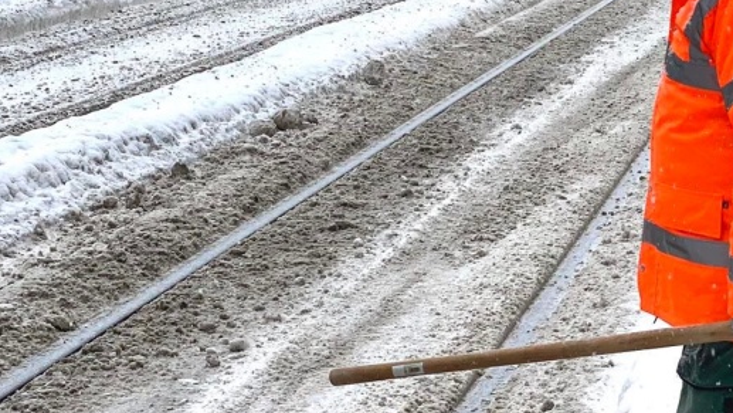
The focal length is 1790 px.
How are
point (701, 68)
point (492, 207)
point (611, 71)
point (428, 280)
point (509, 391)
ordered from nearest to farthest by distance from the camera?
point (701, 68) < point (509, 391) < point (428, 280) < point (492, 207) < point (611, 71)

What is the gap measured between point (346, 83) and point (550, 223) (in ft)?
13.2

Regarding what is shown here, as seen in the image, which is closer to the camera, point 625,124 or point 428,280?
point 428,280

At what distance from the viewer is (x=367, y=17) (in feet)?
51.2

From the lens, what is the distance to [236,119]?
10978 millimetres

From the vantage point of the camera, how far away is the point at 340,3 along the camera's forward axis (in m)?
17.3

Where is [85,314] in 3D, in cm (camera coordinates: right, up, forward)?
(-111, -42, 706)

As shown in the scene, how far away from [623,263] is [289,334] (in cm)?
185

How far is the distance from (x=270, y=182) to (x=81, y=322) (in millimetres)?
2703

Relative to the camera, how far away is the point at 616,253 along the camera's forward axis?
8.14 meters

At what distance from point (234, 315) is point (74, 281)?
853 mm

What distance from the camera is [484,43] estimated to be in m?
14.7

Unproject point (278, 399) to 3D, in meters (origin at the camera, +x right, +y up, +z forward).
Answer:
(-0.30, -0.65, 6.06)

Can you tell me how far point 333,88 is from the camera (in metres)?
12.2

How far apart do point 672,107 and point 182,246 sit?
4741mm

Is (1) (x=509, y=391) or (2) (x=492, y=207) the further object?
(2) (x=492, y=207)

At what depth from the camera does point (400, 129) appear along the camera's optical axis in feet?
36.1

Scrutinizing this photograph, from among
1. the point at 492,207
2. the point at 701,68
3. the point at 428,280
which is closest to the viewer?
the point at 701,68

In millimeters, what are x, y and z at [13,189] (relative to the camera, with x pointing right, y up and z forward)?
(-1735, 84, 8818)

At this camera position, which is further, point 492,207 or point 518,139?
point 518,139

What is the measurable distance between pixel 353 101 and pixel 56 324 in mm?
5215

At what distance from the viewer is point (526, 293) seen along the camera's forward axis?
7449 millimetres

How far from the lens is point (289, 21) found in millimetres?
15851
